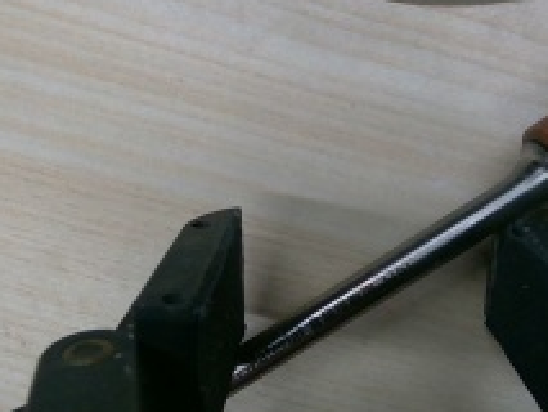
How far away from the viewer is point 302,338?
8.9 centimetres

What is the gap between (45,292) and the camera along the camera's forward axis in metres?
0.123

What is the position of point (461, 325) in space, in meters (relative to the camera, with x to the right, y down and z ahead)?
(0.038, 0.024, 0.109)

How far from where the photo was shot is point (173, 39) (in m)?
0.119

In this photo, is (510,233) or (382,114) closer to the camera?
(510,233)

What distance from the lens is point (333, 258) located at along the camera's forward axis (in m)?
0.113

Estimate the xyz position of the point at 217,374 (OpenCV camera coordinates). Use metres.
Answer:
(-0.008, 0.023, 0.078)

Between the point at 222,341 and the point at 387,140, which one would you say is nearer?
the point at 222,341

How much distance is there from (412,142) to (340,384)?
51mm

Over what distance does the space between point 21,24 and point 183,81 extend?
3.8 centimetres

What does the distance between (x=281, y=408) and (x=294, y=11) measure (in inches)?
3.21

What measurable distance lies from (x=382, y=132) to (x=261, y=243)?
0.109 feet

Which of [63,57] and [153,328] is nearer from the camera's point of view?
[153,328]

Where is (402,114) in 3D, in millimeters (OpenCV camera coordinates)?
(26, -18, 111)

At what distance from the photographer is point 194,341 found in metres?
0.068

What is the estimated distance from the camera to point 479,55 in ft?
0.357

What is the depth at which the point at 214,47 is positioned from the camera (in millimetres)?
118

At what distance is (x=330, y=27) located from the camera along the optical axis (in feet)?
0.374

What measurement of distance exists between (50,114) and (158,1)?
3.3cm

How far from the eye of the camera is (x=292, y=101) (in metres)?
0.115

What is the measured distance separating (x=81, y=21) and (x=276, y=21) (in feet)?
0.138
